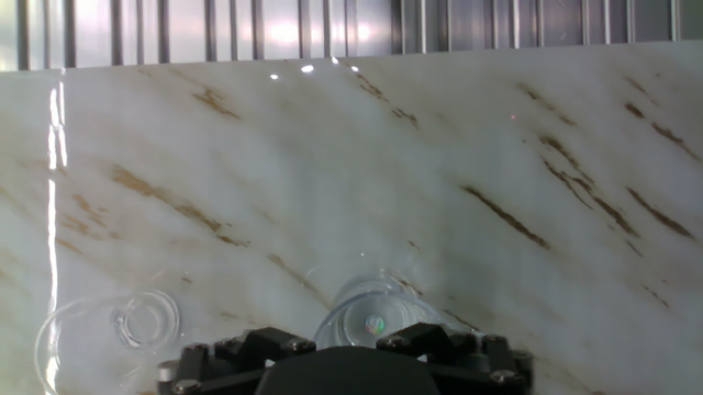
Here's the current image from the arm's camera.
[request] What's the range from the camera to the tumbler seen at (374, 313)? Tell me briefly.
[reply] From where the picture was taken, the tumbler seen at (374, 313) is about 16.2 in away.
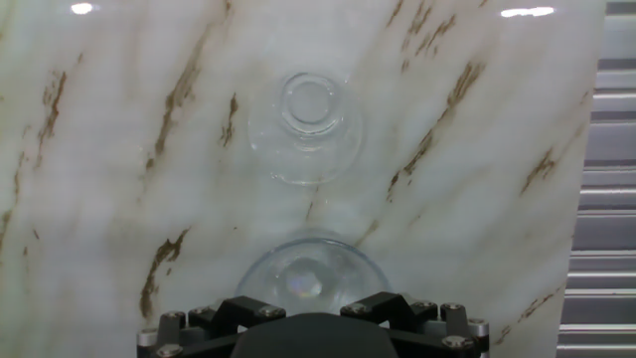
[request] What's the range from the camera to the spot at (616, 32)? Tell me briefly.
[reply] From where the picture was taken, the spot at (616, 32) is about 13.0 in away.
